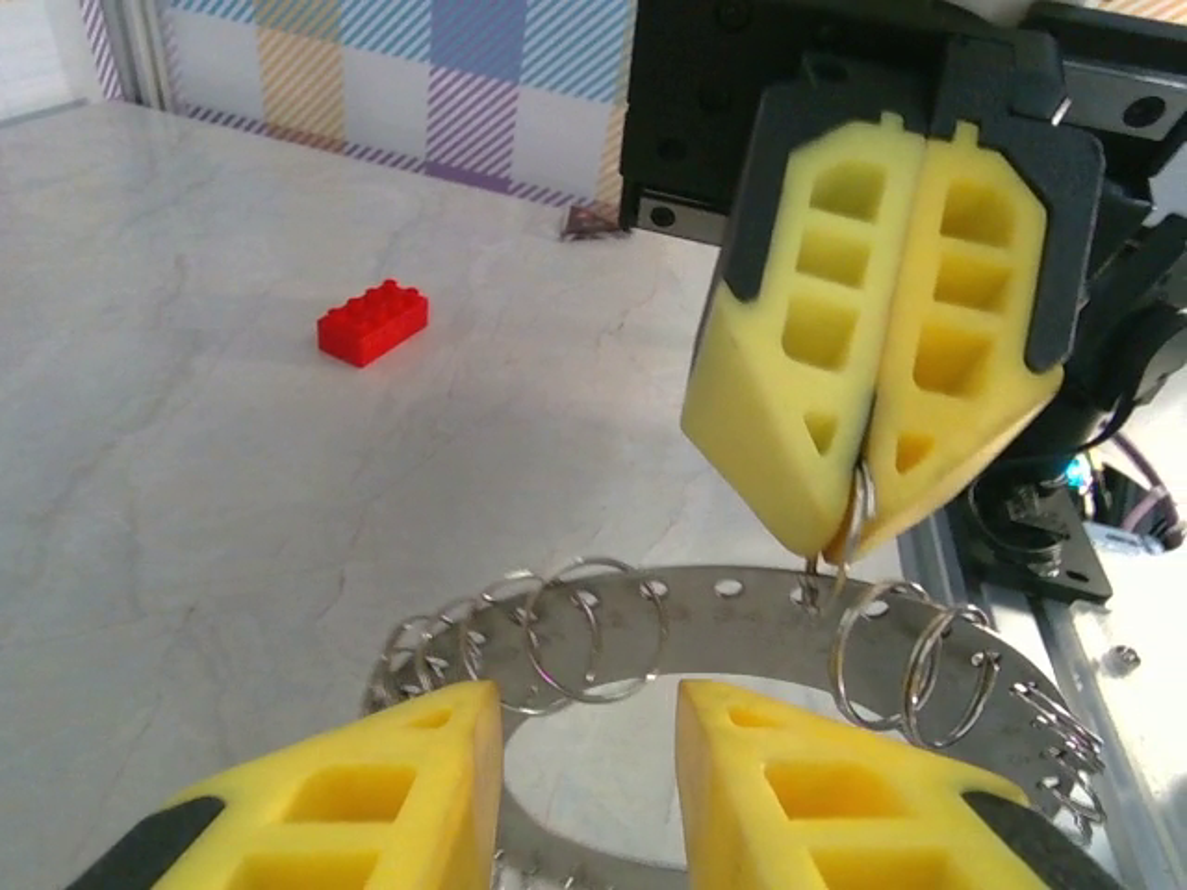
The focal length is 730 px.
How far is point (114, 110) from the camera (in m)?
0.66
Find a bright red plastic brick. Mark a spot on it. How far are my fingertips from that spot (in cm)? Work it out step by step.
Where the fingertips would meet: at (589, 722), depth ≈ 9.3 cm
Bright red plastic brick: at (364, 329), depth ≈ 39.8 cm
Ahead = object depth − fingertip depth = 39.8 − 9.3 = 30.5 cm
Right of the fingertips ≈ -12.1 cm
Down from the fingertips ≈ -10.0 cm
Distance = √(ahead² + right² + down²) = √(30.5² + (-12.1)² + (-10.0)²) = 34.3 cm
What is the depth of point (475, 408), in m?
0.39
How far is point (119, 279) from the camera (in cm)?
43.8
